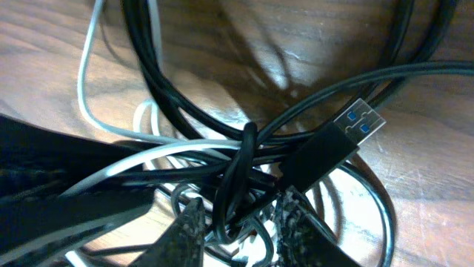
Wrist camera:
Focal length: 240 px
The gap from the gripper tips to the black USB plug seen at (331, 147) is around 4.7 centimeters.
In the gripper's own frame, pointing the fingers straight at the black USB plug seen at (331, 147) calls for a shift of 3.6 centimeters right and 2.9 centimeters up.
